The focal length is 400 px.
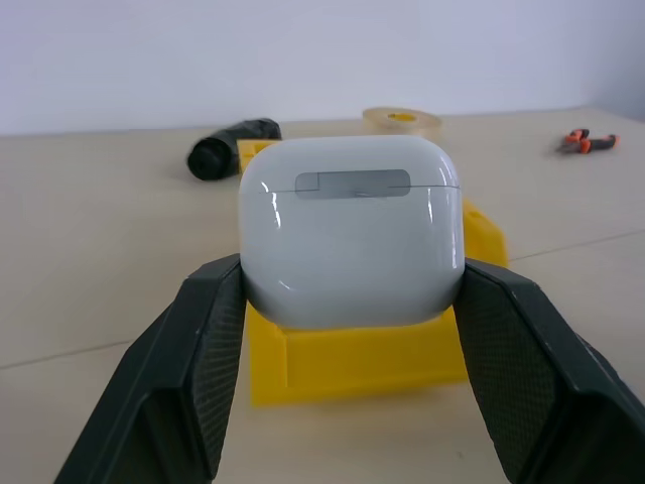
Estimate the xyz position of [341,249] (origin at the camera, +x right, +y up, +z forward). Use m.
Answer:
(0.004, -0.001, 0.088)

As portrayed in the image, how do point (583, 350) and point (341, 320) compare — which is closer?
point (583, 350)

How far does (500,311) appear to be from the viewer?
0.242ft

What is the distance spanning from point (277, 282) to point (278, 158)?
0.093 feet

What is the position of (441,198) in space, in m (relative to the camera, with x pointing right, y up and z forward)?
(0.027, 0.010, 0.089)

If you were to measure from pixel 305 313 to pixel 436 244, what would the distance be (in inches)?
1.30

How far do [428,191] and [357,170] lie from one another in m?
0.017

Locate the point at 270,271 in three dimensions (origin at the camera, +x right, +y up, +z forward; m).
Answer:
(-0.011, -0.006, 0.089)

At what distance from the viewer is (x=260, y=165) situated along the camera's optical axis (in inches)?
3.59

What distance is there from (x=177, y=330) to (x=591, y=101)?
106.1 cm

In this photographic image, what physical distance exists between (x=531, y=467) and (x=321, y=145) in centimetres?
7.5

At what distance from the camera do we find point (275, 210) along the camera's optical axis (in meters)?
0.089

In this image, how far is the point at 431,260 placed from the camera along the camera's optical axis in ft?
0.288

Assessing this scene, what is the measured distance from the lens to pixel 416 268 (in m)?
0.088

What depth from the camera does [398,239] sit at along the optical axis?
0.088 meters

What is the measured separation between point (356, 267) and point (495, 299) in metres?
0.029

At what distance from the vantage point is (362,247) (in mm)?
88

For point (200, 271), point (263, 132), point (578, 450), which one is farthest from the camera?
point (263, 132)

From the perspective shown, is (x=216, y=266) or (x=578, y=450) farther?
(x=216, y=266)

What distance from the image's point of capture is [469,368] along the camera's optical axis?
0.289 ft

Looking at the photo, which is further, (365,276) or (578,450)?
(365,276)

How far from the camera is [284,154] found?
3.61 inches

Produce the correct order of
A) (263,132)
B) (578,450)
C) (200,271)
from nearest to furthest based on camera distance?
(578,450) → (200,271) → (263,132)
